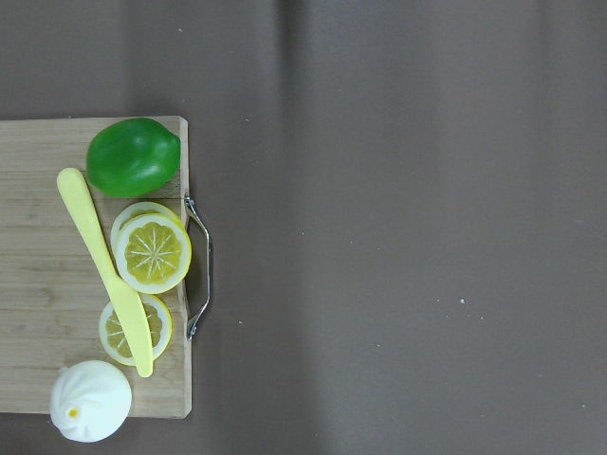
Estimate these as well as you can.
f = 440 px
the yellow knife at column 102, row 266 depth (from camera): 0.338 m
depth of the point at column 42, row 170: 0.351 m
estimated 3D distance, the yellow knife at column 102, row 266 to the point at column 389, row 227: 0.225 m
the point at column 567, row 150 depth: 0.336 m
